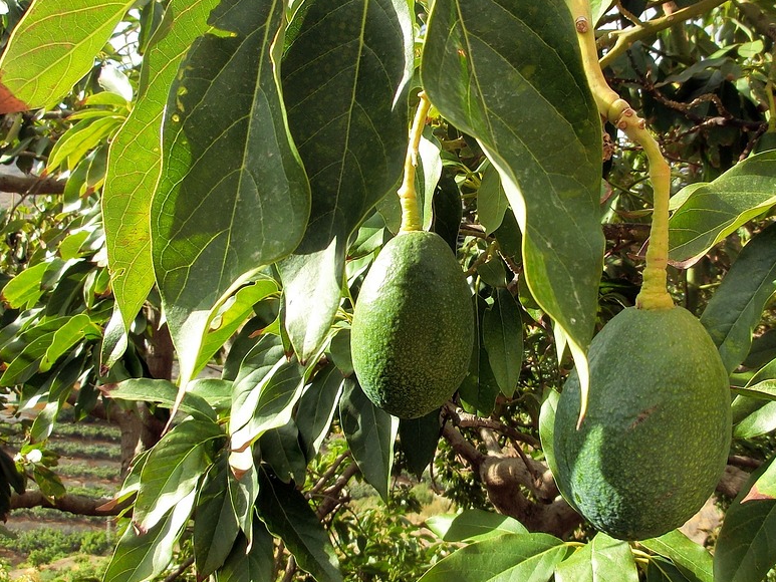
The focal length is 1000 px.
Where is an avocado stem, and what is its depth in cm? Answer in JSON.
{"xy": [660, 215], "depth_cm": 41.4}
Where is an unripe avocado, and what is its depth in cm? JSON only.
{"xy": [645, 425], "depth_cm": 44.0}
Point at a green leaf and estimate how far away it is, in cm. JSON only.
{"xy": [515, 93], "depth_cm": 39.8}
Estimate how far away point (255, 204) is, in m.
0.428
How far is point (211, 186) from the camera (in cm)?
42.7
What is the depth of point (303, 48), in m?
0.480
